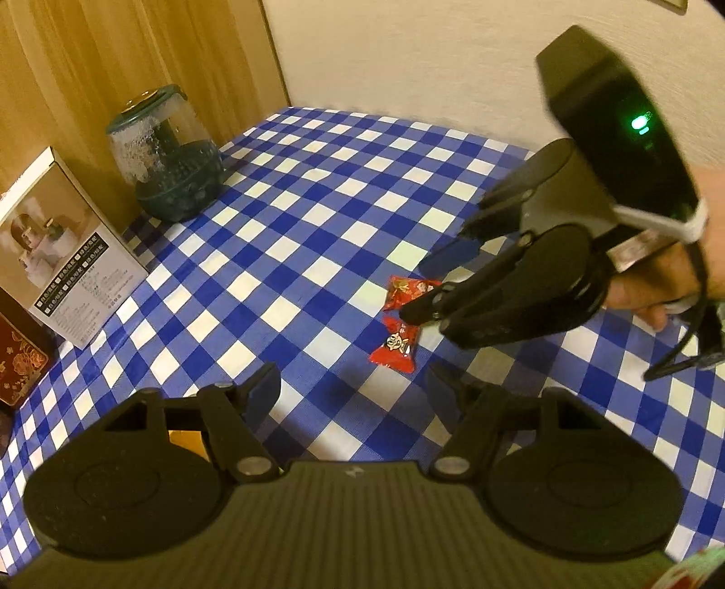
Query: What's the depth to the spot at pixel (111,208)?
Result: 391 millimetres
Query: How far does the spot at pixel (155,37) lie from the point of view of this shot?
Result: 318 millimetres
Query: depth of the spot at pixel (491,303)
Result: 146 millimetres
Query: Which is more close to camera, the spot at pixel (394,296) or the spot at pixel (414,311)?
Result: the spot at pixel (414,311)
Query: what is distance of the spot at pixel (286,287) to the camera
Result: 305 millimetres
